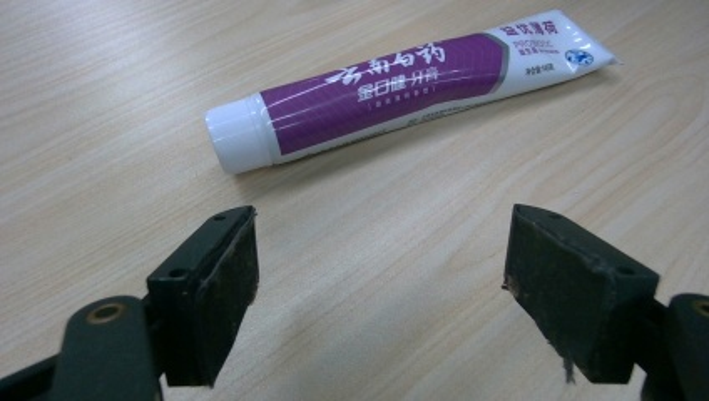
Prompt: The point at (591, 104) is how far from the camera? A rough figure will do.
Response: 7in

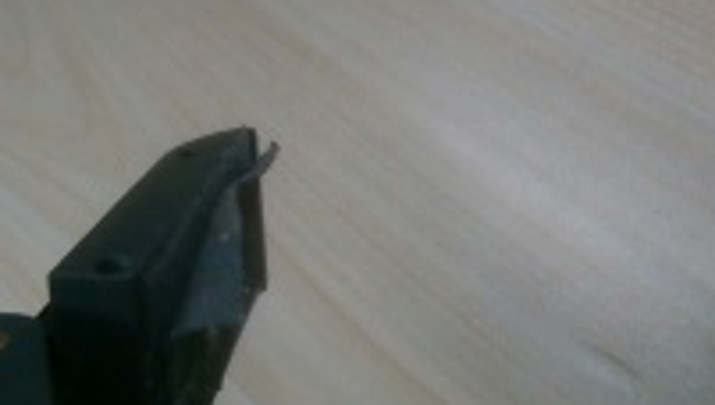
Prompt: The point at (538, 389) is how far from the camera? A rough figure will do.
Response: 5in

